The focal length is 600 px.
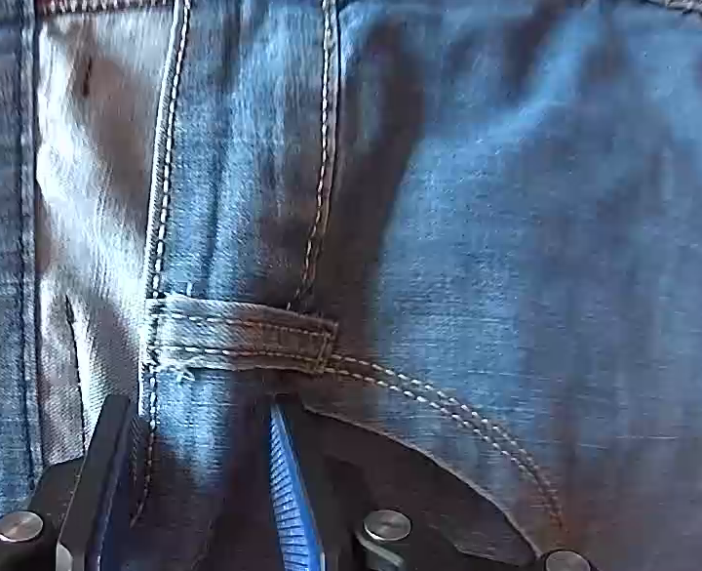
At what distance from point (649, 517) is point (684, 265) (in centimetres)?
5.6

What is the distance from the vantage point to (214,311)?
3.55 inches

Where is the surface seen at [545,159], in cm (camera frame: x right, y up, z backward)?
(3.8, 2.3, -10.9)

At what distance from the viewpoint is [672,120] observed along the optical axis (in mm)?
118

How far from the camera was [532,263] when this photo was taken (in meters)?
0.109

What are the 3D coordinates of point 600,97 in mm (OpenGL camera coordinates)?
(53, 37, -113)

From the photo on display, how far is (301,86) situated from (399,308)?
0.133 feet

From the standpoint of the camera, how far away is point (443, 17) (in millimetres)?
104

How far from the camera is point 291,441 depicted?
8.8 centimetres

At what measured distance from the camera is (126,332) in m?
0.091

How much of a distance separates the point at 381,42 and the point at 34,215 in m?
0.066

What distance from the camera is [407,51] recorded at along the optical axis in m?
0.102

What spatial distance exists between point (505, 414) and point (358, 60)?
6.8 centimetres

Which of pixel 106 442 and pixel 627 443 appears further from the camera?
pixel 627 443

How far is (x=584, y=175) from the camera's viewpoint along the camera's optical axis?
0.368 ft

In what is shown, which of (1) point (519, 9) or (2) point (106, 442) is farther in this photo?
(1) point (519, 9)

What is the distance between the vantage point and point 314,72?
96mm

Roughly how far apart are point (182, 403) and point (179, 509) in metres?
0.018

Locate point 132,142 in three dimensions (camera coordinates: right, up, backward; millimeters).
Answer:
(-35, 23, -90)

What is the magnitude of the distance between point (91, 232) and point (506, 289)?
0.072 m
